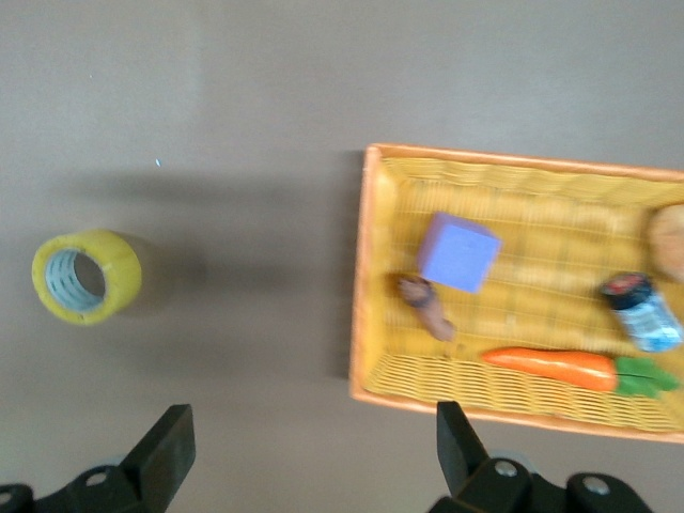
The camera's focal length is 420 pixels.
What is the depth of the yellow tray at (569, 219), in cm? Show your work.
True span: about 28.3 cm
Edge pixels: (513, 422), (537, 158)
Span in the image = sqrt((537 - 513)^2 + (422 - 158)^2) = 265 px
Distance from the camera = focal length * true span / span in the image = 420 * 28.3 / 265 = 44.9 cm
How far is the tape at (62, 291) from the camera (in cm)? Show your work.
True span: about 10.4 cm
Edge pixels: (67, 235), (107, 316)
Span in the image = sqrt((107 - 67)^2 + (316 - 235)^2) = 90 px
Distance from the camera = focal length * true span / span in the image = 420 * 10.4 / 90 = 48.5 cm
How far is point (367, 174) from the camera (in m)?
0.397
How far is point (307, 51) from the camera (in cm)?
44.9
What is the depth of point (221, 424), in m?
0.558
